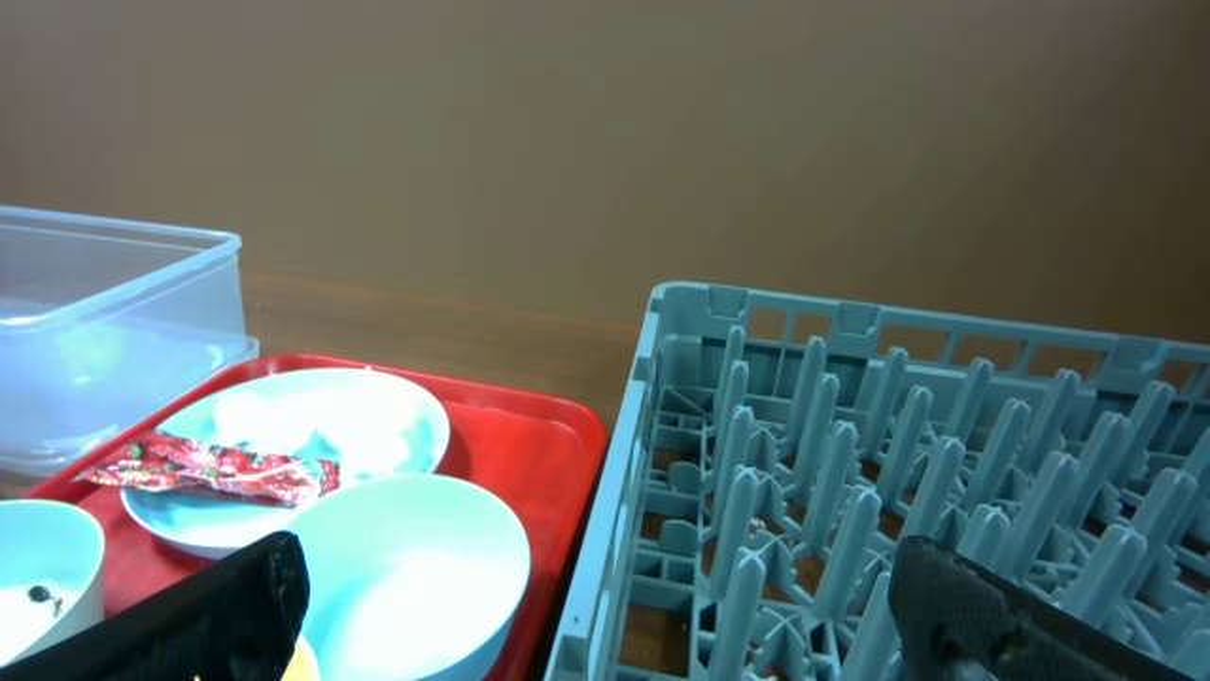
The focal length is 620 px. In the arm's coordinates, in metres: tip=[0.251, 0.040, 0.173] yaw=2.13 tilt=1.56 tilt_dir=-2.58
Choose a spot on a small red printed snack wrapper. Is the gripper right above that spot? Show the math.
Small red printed snack wrapper: at (161, 464)
Spot straight below the gripper: below the picture
Gap right in the picture ≈ -0.246 m
Gap up in the picture ≈ 0.216 m
Picture right, in the arm's axes = (cos(yaw), sin(yaw)) = (cos(2.13), sin(2.13)) = (-0.531, 0.848)
Picture up, in the arm's axes = (-sin(yaw), cos(yaw)) = (-0.848, -0.531)
Move = gap right · picture right + gap up · picture up = -0.246 · (-0.531, 0.848) + 0.216 · (-0.848, -0.531) = (-0.053, -0.323) m
Goal = tip + move = (0.251, 0.040) + (-0.053, -0.323) = (0.198, -0.283) m
Distance to move = √((-0.053)² + (-0.323)²) = 0.327 m
Lined up (within 0.02 m)? 0.327 ≥ 0.02, so no
